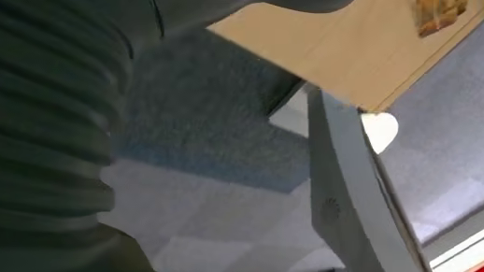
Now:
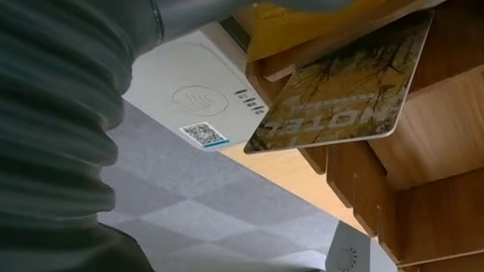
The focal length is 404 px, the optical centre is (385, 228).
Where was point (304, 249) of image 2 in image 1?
[308, 250]
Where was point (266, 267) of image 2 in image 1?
out of view
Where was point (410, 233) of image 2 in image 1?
out of view
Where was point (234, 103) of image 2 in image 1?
out of view
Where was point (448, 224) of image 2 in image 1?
out of view
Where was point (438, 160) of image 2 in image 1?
out of view
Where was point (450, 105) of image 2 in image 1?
out of view
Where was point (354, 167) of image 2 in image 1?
out of view
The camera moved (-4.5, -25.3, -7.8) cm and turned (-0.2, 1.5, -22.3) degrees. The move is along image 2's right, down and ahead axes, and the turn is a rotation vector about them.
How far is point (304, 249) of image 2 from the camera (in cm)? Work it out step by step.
Same point in image 1: (308, 250)
Lens distortion: small
Without the rotation = (308, 250) rotated by (0.2, -1.5, 22.3) degrees = (295, 216)
Parallax in y = 216 - 249 = -33 px
Pixels from centre = 216 - 228 = -12 px
Depth = (focal length · move down - pixels from centre · move ahead) / parallax = (404 · (-25.3) - (-12) · (-7.8)) / (-33) = (-10221.2 - 93.6) / (-33) = -10314.8 / (-33) = 312.6 cm
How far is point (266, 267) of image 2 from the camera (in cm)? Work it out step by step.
Same point in image 1: out of view, so can't triangulate
Depth ≈ 356.9 cm
